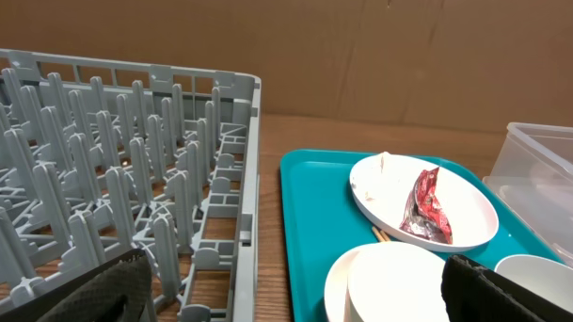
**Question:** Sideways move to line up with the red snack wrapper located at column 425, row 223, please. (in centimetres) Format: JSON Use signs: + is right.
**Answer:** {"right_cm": 14.7}

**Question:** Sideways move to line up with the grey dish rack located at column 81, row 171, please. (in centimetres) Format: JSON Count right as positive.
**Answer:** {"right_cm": -21.3}

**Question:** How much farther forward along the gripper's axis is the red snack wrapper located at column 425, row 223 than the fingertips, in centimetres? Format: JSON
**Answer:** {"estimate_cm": 21.2}

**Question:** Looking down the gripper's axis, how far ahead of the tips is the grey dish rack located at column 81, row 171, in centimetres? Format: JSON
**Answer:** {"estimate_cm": 19.0}

